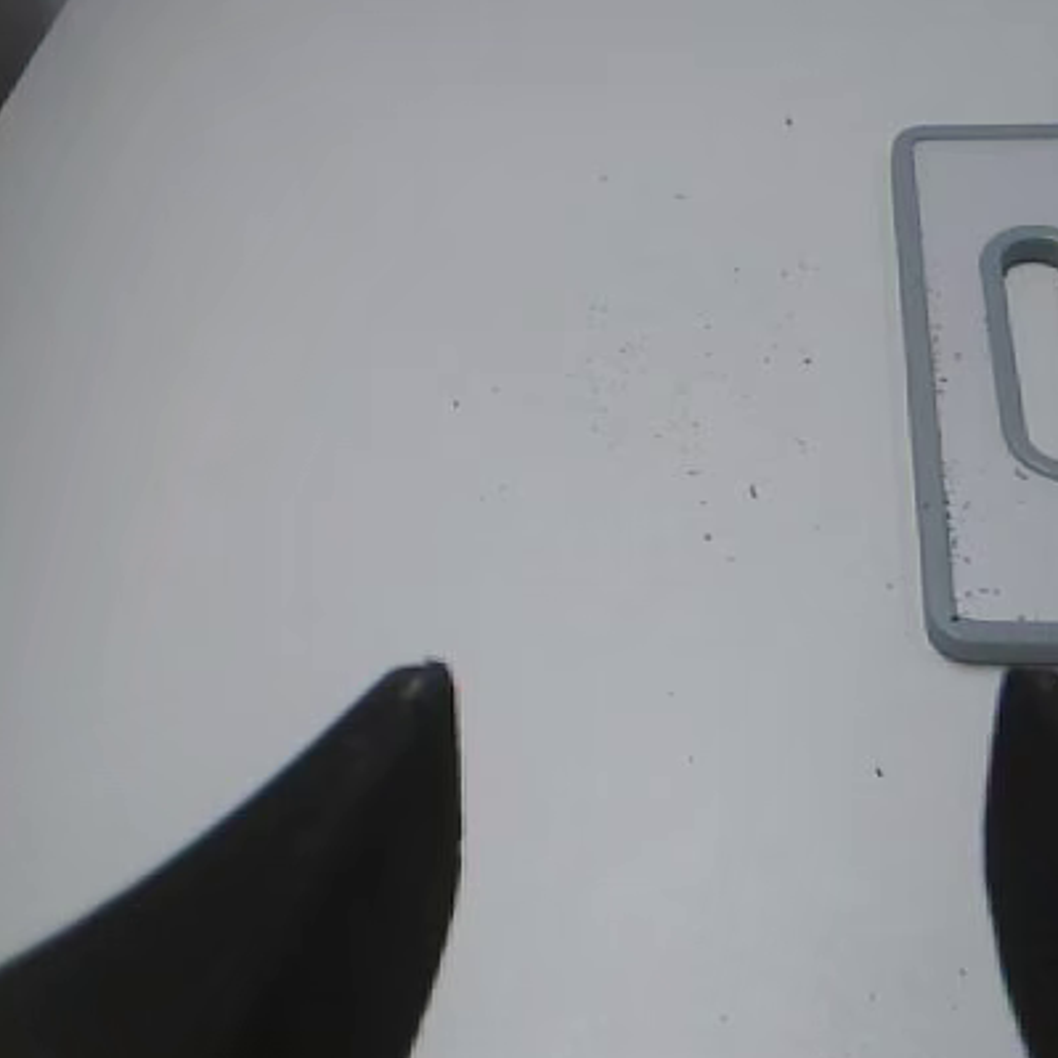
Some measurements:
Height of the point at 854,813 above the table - 0.0 inches
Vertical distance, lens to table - 13.1 inches
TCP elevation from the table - 8.6 inches
